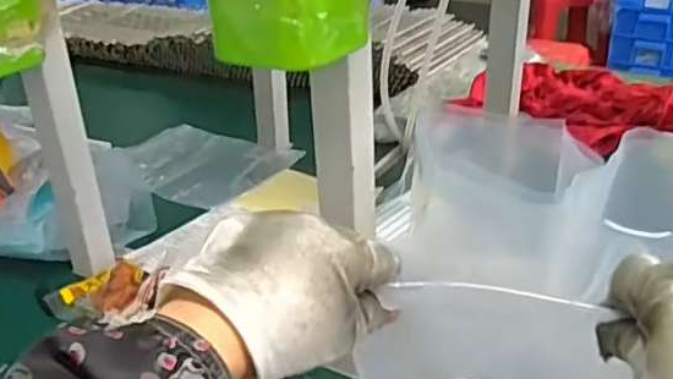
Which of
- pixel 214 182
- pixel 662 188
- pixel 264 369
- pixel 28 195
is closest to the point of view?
pixel 264 369

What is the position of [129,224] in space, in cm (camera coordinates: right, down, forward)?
(-22.7, 3.9, 78.5)

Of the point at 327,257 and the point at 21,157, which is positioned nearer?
the point at 327,257

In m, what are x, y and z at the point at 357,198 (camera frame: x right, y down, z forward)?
(0.015, 0.007, 0.495)

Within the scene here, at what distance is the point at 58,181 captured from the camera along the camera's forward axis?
0.67m

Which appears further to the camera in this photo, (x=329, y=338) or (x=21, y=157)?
(x=21, y=157)

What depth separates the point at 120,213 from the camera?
773 mm

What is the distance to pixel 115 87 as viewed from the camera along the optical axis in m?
1.34

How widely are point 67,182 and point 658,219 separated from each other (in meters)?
0.50

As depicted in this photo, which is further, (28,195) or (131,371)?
(28,195)

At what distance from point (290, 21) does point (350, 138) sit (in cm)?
11.9

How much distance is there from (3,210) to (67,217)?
0.314 ft

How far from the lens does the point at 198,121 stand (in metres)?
1.34

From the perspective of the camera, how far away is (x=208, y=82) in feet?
4.46

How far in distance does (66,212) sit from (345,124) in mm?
361

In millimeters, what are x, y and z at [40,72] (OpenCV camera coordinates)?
(-248, -98, 609)

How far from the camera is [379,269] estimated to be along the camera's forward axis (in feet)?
1.10

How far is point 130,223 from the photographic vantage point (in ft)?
2.57

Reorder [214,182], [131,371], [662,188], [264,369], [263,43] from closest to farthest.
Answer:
1. [131,371]
2. [264,369]
3. [263,43]
4. [662,188]
5. [214,182]

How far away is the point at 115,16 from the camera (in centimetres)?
153.0

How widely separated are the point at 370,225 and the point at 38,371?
0.943 ft

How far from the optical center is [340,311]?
0.32 meters

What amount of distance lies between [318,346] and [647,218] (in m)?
0.27
